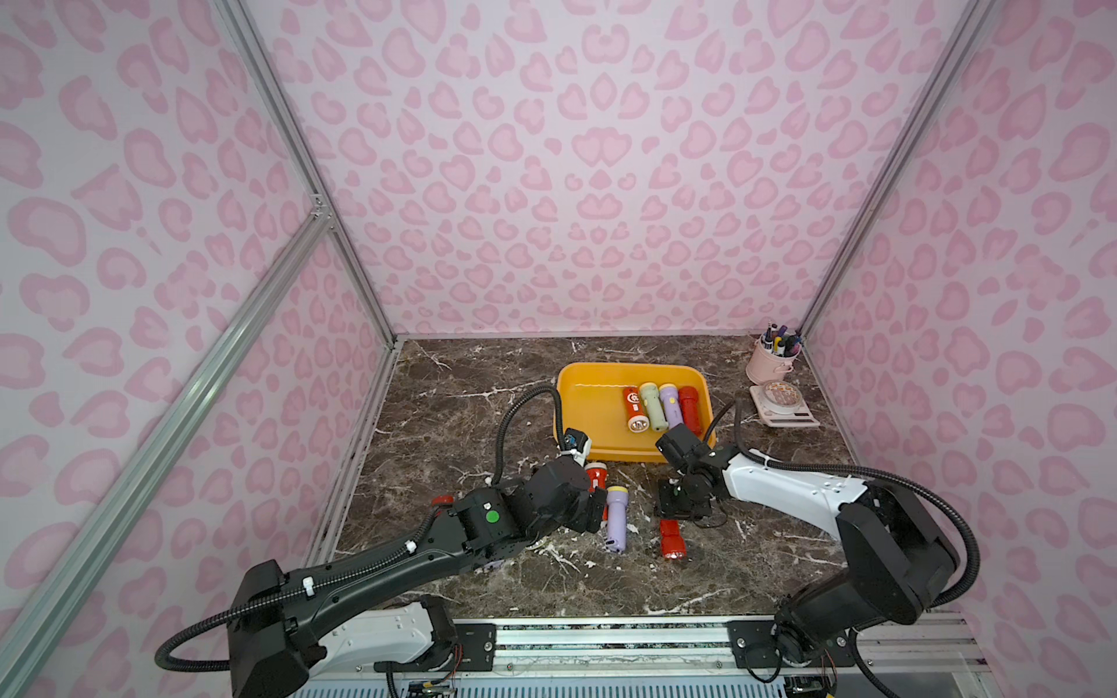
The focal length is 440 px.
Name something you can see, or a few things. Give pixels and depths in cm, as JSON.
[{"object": "pens in cup", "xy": [776, 340], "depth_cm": 102.1}, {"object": "pink pen holder cup", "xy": [765, 367], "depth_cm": 105.3}]
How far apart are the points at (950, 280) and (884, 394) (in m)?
0.281
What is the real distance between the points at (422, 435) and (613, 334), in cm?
58.3
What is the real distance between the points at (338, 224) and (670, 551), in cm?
98.8
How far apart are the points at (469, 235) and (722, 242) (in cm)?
60.7
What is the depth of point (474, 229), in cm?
102.0
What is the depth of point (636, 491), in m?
0.933
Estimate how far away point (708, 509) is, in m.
0.804
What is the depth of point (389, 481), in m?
0.958
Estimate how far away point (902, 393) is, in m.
0.921
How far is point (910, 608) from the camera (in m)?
0.429
